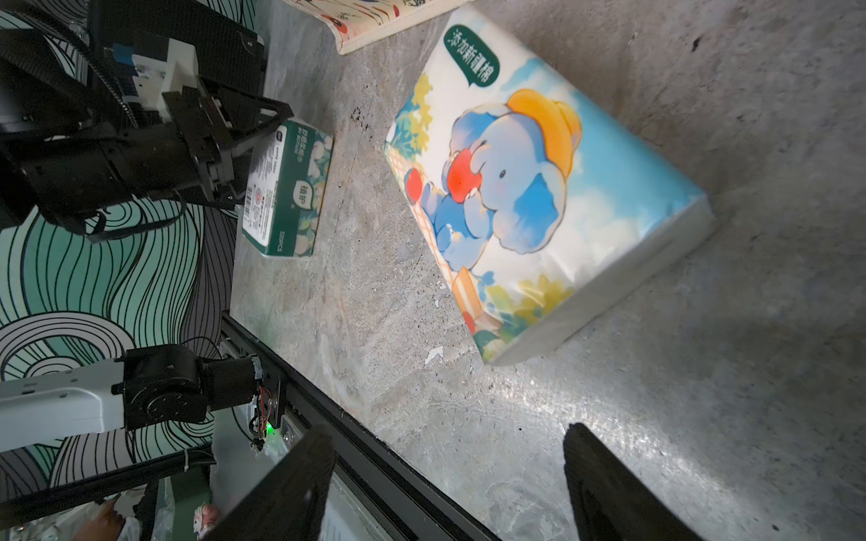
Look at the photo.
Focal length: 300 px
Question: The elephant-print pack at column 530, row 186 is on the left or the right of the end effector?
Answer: right

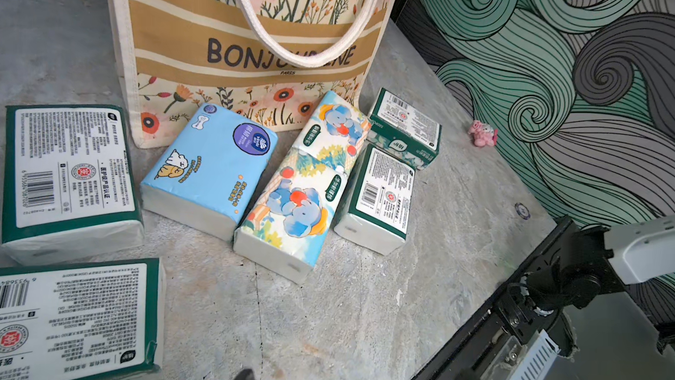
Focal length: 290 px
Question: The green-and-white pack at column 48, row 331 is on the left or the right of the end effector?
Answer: left

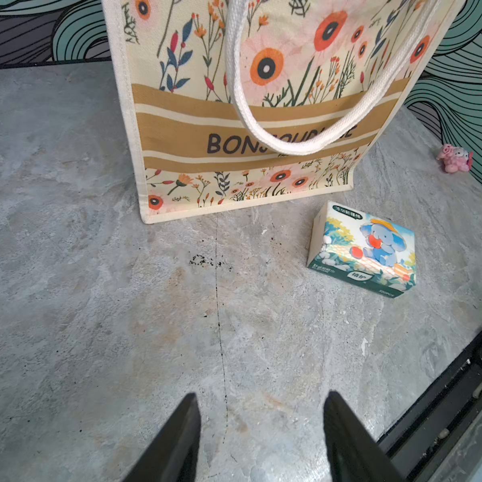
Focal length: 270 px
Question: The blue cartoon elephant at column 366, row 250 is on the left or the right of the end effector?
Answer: right

